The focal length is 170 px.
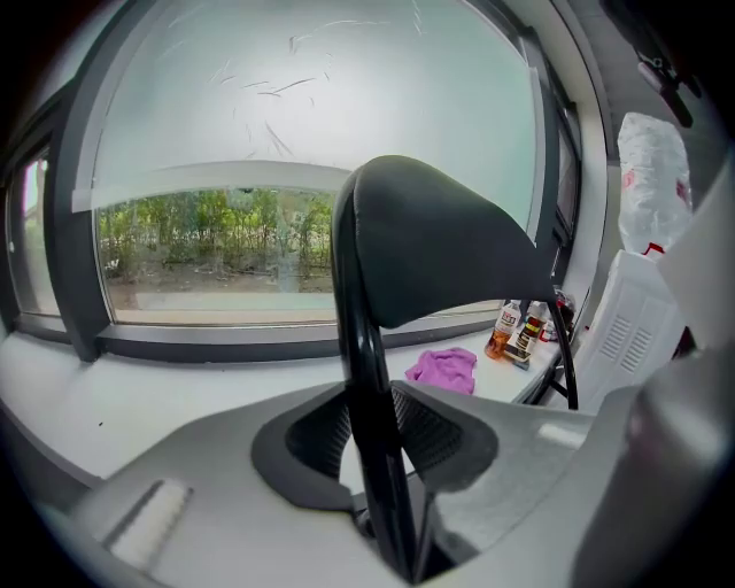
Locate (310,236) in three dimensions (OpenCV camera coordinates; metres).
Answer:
(-0.125, -0.135, 0.359)

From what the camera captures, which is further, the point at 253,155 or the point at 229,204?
the point at 229,204

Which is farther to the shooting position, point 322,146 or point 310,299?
point 310,299

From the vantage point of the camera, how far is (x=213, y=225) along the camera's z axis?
271 mm

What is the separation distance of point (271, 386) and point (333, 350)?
15.5 cm

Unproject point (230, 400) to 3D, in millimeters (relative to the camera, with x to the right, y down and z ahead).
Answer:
(-238, 180, 227)

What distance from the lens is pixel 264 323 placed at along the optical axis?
1.244 ft

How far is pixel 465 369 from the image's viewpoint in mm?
395

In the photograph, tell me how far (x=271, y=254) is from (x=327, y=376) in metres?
0.287

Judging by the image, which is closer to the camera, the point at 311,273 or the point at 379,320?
the point at 379,320

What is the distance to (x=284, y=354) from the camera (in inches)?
13.48

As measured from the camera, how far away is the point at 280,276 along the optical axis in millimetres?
367

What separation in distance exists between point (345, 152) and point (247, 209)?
0.749 feet

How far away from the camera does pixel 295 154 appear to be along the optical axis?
25.9cm

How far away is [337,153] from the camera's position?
0.929 ft

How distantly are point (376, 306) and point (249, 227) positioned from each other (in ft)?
1.167

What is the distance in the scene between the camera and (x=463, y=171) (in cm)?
39.4
